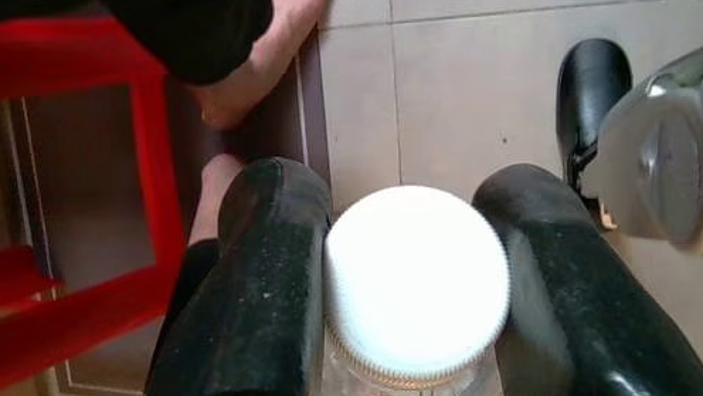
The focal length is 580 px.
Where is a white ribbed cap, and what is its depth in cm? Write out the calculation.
Pixel: (418, 284)
Edges: (417, 186), (417, 386)
Span in pixels = 386 - 186 = 200 px
Actual span ≈ 2.8 cm
Depth = focal length · actual span / span in pixels = 580 · 2.8 / 200 = 8.1 cm
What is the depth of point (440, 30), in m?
0.638
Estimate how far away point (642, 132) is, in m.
0.315
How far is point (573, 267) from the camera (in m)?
0.068
